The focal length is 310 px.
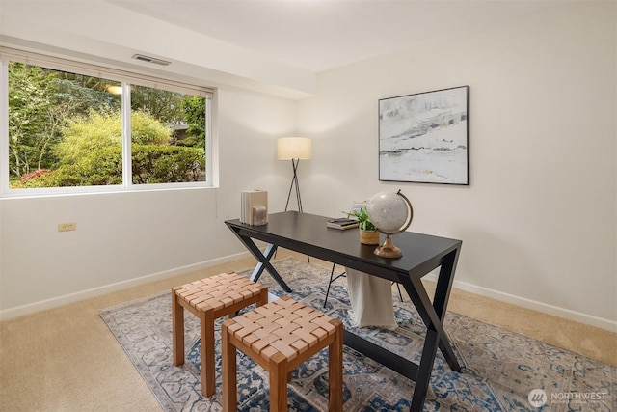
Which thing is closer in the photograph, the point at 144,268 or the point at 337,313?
the point at 337,313

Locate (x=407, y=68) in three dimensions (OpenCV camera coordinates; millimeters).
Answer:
(992, -1374, 3152)

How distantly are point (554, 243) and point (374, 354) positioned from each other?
178cm

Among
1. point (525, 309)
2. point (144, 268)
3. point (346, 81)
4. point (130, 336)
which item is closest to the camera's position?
point (130, 336)

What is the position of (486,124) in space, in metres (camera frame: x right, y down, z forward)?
(1.53, -0.69, 2.69)

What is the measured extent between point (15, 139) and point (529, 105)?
4078 mm

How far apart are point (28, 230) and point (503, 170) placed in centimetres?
385

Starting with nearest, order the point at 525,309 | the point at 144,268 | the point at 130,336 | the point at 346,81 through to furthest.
1. the point at 130,336
2. the point at 525,309
3. the point at 144,268
4. the point at 346,81

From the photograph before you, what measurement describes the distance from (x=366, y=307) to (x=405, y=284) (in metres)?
0.92

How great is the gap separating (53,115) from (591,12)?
13.8 ft

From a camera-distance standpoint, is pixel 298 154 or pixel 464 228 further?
pixel 298 154

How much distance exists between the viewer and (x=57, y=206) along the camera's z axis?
101 inches

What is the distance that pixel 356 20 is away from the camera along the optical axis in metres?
2.59

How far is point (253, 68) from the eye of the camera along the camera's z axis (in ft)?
10.8

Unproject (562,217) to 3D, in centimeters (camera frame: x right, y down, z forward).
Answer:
(193, 9, 239)

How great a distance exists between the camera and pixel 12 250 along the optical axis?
2.40m

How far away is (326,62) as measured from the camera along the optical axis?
140 inches

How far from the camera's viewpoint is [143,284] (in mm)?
3086

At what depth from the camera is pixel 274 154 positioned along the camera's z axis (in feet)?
13.7

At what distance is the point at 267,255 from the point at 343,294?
2.52 ft

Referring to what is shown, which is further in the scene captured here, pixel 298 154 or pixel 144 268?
pixel 298 154

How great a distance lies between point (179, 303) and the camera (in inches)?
71.4

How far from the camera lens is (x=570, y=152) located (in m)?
2.32
